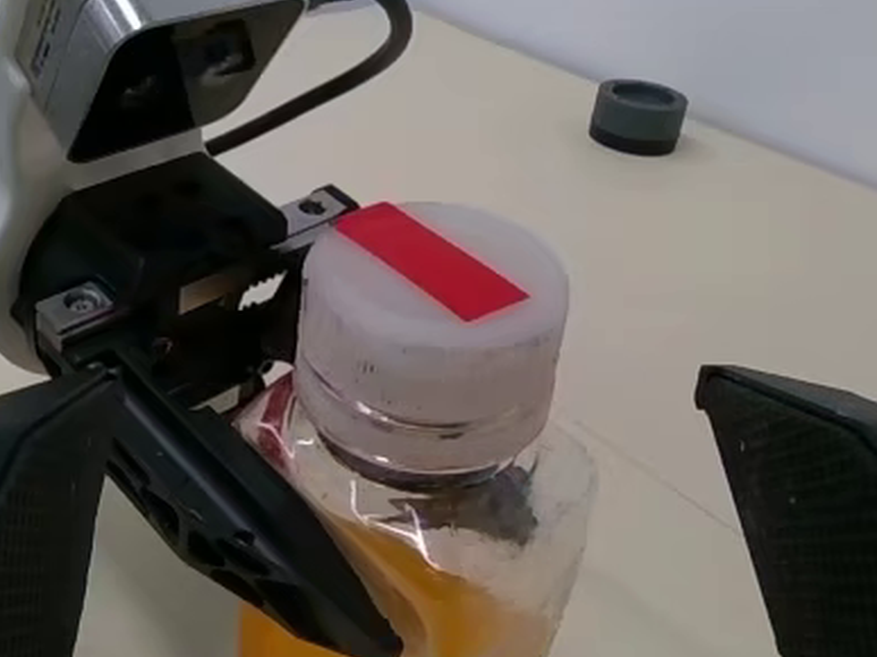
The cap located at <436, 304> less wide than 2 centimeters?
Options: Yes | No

No

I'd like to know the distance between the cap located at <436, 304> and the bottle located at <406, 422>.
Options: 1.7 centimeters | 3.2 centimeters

1.7 centimeters

